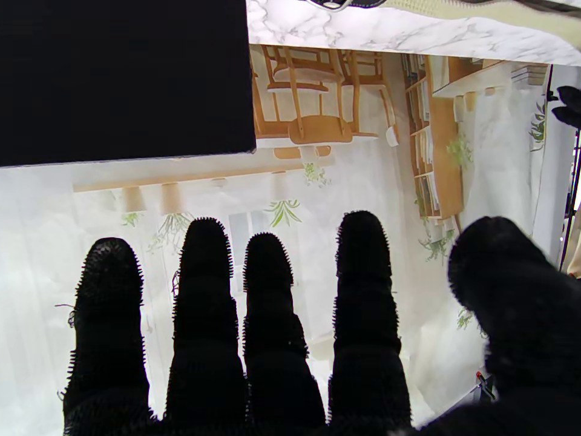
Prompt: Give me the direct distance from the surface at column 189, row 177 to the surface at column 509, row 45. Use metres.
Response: Approx. 0.553 metres.

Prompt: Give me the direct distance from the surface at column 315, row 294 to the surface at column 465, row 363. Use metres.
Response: Approx. 0.780 metres.

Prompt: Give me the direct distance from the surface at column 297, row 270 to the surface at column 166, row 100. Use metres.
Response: Approx. 0.554 metres.

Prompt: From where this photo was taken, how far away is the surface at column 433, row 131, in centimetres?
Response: Approx. 96.7 centimetres.

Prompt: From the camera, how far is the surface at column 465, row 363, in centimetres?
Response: Approx. 114.1 centimetres.

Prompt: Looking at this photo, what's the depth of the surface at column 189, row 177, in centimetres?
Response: Approx. 54.3 centimetres.

